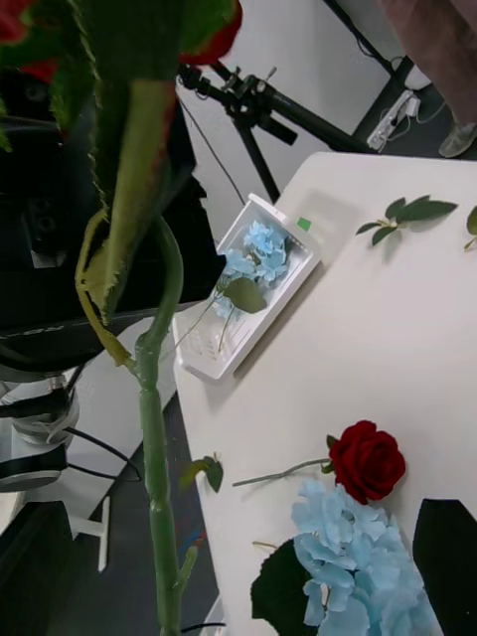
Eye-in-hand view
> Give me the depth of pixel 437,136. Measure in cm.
Roughly 184.8 centimetres from the viewpoint.
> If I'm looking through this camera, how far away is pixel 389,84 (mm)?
Pixel 389,84 sits about 2400 millimetres away.
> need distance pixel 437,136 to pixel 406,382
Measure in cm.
182.8 centimetres
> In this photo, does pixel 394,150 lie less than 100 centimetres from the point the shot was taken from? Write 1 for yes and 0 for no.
0
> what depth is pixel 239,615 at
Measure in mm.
I'd say 535 millimetres.
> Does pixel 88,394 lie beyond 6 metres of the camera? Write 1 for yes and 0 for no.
0
